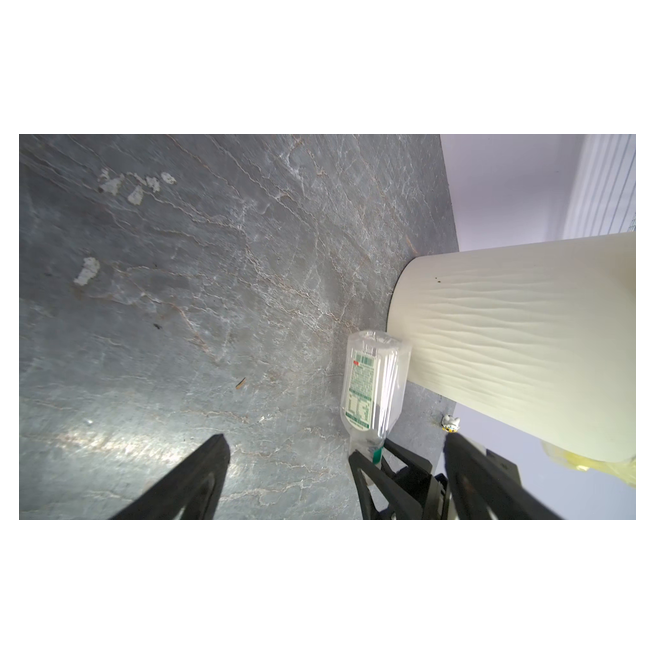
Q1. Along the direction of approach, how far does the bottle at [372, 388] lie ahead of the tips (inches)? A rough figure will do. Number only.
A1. 5

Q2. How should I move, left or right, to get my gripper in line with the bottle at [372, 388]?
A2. right

